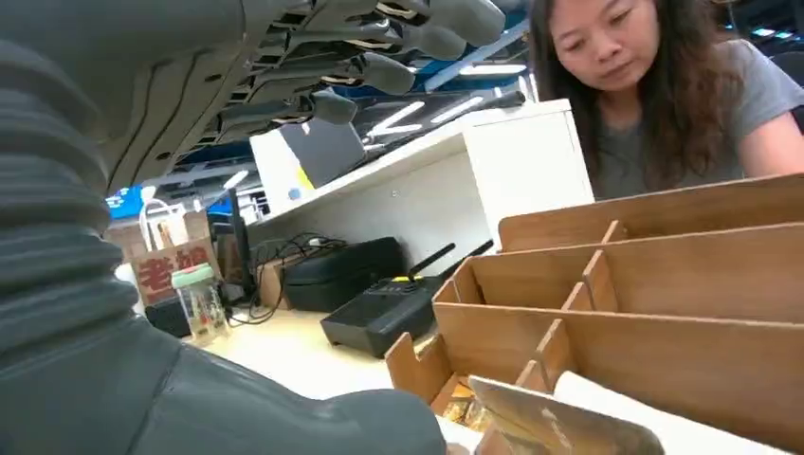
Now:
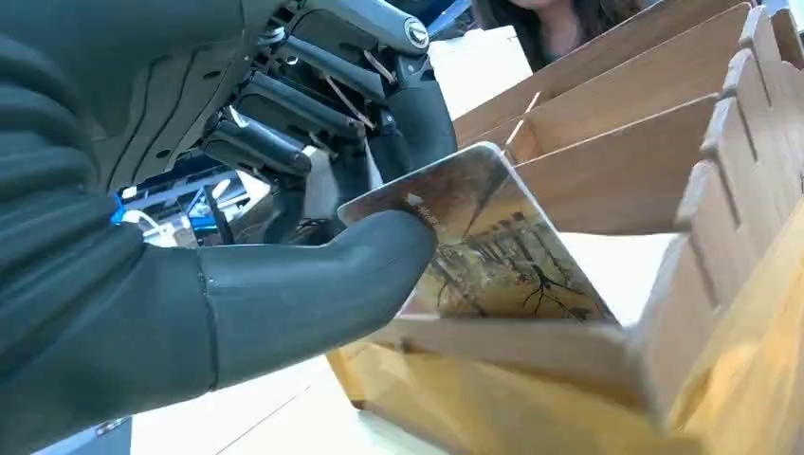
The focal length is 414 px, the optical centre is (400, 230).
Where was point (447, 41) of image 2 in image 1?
[505, 110]
